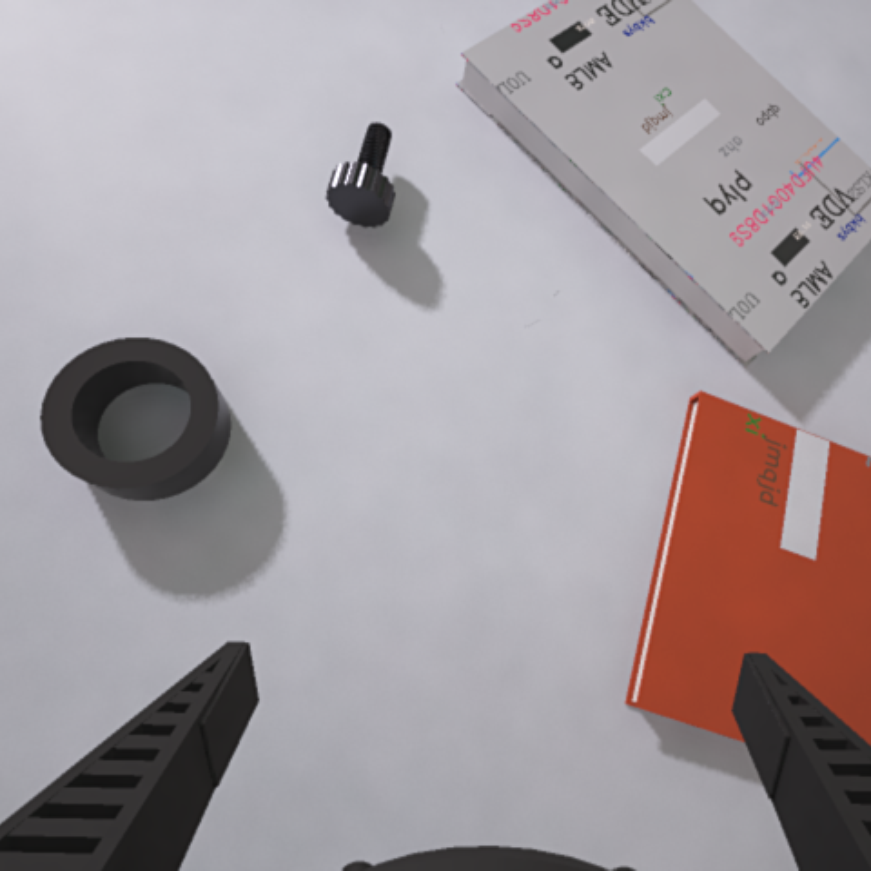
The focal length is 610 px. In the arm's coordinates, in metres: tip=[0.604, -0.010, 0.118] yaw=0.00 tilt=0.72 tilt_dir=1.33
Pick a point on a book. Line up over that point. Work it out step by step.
Book: pixel (870, 614)
Going straight down, the gripper lands at: (456, 660)
Offset right in the image ≈ 0.152 m
Offset up in the image ≈ 0.018 m
Image right, in the arm's axes = (cos(yaw), sin(yaw)) = (cos(0.00), sin(0.00)) = (1.000, 0.000)
Image up, in the arm's axes = (-sin(yaw), cos(yaw)) = (0.000, 1.000)
Move = offset right × image right + offset up × image up = 0.152 × (1.000, 0.000) + 0.018 × (0.000, 1.000) = (0.152, 0.018) m
Goal = tip + move = (0.604, -0.010) + (0.152, 0.018) = (0.756, 0.008) m
Length of the move = √(0.152² + 0.018²) = 0.153 m
Lined up already (within 0.02 m)? 0.153 ≥ 0.02, so no
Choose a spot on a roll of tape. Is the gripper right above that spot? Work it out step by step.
Roll of tape: pixel (113, 378)
Going straight down, the gripper lands at: (456, 660)
Offset right in the image ≈ -0.113 m
Offset up in the image ≈ 0.082 m
Image right, in the arm's axes = (cos(yaw), sin(yaw)) = (cos(0.00), sin(0.00)) = (1.000, 0.000)
Image up, in the arm's axes = (-sin(yaw), cos(yaw)) = (0.000, 1.000)
Move = offset right × image right + offset up × image up = -0.113 × (1.000, 0.000) + 0.082 × (0.000, 1.000) = (-0.113, 0.082) m
Goal = tip + move = (0.604, -0.010) + (-0.113, 0.082) = (0.491, 0.072) m
Length of the move = √((-0.113)² + 0.082²) = 0.140 m
Lined up (within 0.02 m)? 0.140 ≥ 0.02, so no
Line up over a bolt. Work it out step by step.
Bolt: pixel (363, 182)
Going straight down, the gripper lands at: (456, 660)
Offset right in the image ≈ -0.043 m
Offset up in the image ≈ 0.160 m
Image right, in the arm's axes = (cos(yaw), sin(yaw)) = (cos(0.00), sin(0.00)) = (1.000, 0.000)
Image up, in the arm's axes = (-sin(yaw), cos(yaw)) = (0.000, 1.000)
Move = offset right × image right + offset up × image up = -0.043 × (1.000, 0.000) + 0.160 × (0.000, 1.000) = (-0.043, 0.160) m
Goal = tip + move = (0.604, -0.010) + (-0.043, 0.160) = (0.561, 0.150) m
Length of the move = √((-0.043)² + 0.160²) = 0.166 m
Lined up already (within 0.02 m)? 0.166 ≥ 0.02, so no
